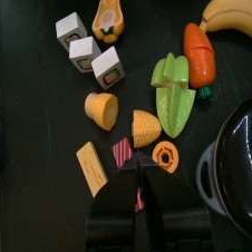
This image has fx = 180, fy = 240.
the black pot located at <244, 155> depth from viewpoint - 0.155 meters
dist the carrot located at <198, 53> to the banana located at <236, 15> - 0.062 meters
the carrot located at <198, 53> grasp width - 0.034 meters
line length the yellow block located at <93, 169> to the black pot located at <244, 155> - 0.185 meters
